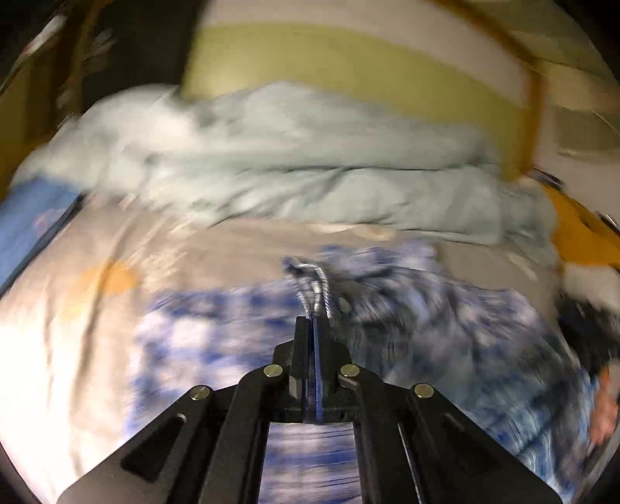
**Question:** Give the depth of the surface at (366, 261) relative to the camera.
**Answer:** It's about 35.8 centimetres away.

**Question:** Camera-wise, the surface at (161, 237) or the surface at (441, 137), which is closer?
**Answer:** The surface at (161, 237), I think.

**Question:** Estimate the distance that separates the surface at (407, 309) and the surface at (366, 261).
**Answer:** Roughly 10.9 centimetres.

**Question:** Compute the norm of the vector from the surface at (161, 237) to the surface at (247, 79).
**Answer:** 60.8 centimetres or so.

